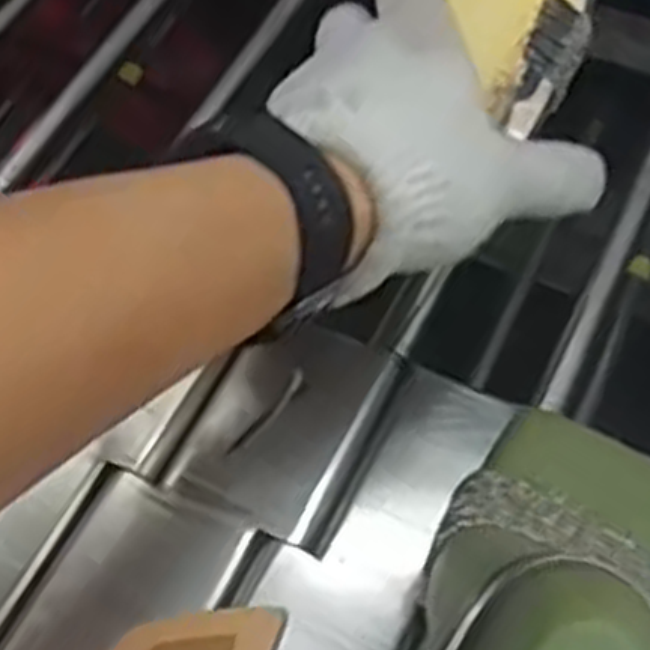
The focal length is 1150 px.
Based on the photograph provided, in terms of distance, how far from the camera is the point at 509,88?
0.521 metres

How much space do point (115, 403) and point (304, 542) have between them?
0.441 feet

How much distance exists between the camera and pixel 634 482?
421 millimetres

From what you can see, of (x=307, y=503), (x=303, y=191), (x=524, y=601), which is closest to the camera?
(x=524, y=601)

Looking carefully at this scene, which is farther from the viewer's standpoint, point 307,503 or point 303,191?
point 307,503

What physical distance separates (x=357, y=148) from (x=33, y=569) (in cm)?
18.8

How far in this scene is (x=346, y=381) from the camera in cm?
46.7

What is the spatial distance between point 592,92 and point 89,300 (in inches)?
24.92

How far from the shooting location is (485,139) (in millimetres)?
411

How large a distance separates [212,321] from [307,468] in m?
0.125

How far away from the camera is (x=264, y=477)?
0.438 meters

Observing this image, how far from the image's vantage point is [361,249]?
379mm

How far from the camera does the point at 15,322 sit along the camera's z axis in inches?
10.32

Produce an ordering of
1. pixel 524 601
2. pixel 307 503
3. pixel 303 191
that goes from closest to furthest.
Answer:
pixel 524 601 → pixel 303 191 → pixel 307 503

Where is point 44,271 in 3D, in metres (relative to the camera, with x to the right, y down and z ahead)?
(-0.067, -0.013, 0.270)

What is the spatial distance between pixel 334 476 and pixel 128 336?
0.544 feet

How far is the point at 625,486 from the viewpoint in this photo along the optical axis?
1.375 feet

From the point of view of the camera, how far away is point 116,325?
289 millimetres

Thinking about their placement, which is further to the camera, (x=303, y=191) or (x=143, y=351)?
(x=303, y=191)

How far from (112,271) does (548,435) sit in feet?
0.670

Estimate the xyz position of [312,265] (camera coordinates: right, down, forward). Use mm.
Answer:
(-5, -18, 363)

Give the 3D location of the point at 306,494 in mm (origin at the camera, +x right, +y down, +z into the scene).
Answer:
(-8, 64, 437)
